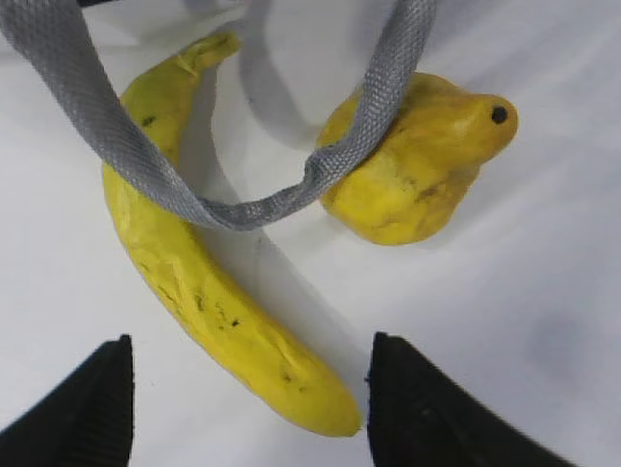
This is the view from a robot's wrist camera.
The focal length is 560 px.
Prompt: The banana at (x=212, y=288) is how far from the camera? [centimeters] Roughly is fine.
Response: roughly 24cm

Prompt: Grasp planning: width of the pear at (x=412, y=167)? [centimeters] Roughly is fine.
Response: roughly 4cm

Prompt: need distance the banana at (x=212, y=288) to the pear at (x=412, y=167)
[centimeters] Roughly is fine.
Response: roughly 9cm

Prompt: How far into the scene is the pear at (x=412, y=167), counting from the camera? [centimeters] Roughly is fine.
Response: roughly 22cm

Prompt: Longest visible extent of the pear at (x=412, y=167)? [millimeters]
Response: roughly 71mm

